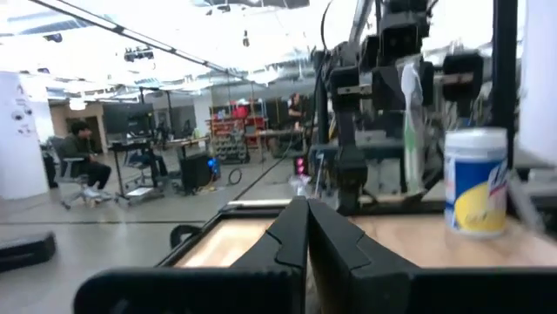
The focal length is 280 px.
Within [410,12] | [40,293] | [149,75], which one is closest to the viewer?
[410,12]

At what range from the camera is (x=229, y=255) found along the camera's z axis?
56.2 cm

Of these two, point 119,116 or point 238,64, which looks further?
point 238,64

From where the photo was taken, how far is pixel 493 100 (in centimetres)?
59.3

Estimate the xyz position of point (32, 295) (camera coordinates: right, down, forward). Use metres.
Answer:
(-1.540, 0.839, 1.731)

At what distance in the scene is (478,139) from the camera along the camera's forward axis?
53.5 centimetres

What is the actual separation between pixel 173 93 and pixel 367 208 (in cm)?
469.0

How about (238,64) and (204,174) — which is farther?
(238,64)

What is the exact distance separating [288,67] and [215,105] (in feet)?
4.68

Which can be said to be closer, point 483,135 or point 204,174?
point 483,135

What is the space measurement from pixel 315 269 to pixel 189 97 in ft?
16.71

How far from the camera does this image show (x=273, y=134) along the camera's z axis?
4.95 meters

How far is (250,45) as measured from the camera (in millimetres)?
4752

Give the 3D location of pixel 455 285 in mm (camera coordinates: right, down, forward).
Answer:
(22, 16, 35)

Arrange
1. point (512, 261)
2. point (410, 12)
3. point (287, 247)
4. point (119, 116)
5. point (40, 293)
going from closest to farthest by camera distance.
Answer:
1. point (287, 247)
2. point (410, 12)
3. point (512, 261)
4. point (40, 293)
5. point (119, 116)

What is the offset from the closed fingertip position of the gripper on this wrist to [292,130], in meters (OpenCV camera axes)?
(0.198, -0.534, 4.868)

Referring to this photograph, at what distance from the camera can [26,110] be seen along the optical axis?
362.9 cm

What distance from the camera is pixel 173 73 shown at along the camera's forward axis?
4.73 meters

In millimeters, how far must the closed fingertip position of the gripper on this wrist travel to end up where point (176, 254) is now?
530

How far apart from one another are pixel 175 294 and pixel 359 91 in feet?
1.31

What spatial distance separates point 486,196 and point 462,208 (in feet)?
0.16

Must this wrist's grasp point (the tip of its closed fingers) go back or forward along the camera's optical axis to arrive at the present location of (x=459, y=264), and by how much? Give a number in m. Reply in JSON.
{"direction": "forward", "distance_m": 0.365}

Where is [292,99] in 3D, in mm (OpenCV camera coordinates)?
(208, -1050, 4967)

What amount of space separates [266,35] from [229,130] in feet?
5.66

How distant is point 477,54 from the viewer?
1.164 feet

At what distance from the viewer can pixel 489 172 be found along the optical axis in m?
0.54

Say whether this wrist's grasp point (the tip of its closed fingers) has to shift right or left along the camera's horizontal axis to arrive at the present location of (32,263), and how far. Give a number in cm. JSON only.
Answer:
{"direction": "left", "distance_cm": 191.9}
